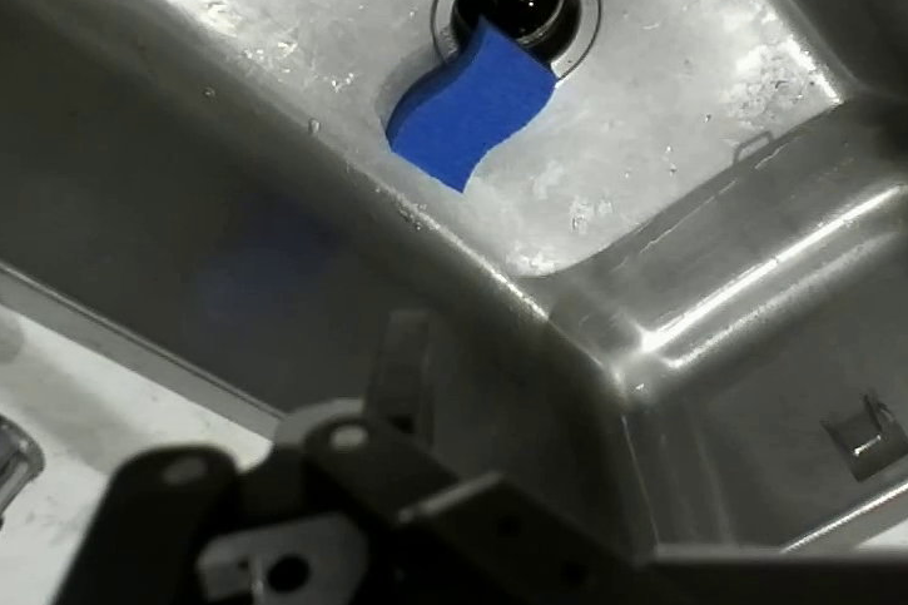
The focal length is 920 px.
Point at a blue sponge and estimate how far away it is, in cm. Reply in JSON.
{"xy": [479, 97], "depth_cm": 64.2}
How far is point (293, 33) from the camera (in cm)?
61.4
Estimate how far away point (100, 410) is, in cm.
46.4
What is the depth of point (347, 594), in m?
0.117
